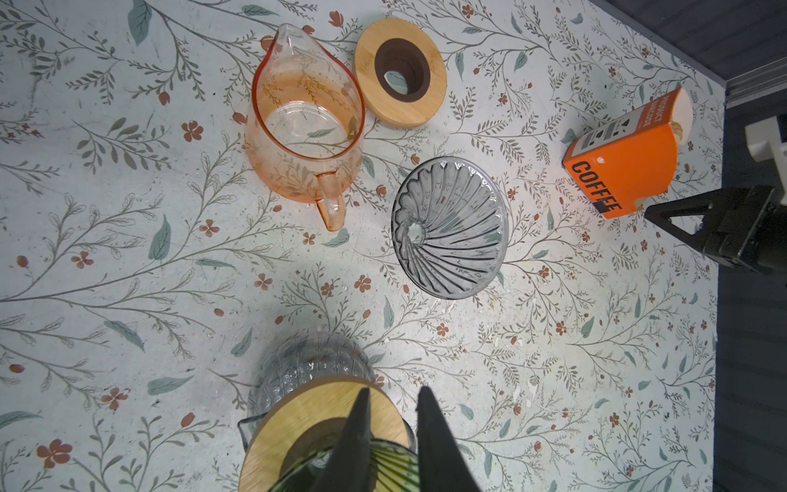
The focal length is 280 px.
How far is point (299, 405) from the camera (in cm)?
16.1
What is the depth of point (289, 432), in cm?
15.8
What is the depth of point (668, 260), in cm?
45.4
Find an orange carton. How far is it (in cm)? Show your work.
Position in the image: (621, 159)
Edges: (619, 118), (658, 194)
Size in pixels = √((658 - 619)² + (194 - 118)²) = 85 px
Physical size ≈ 9.7 cm
Depth = focal length · physical size / size in pixels = 280 · 9.7 / 85 = 32.0 cm
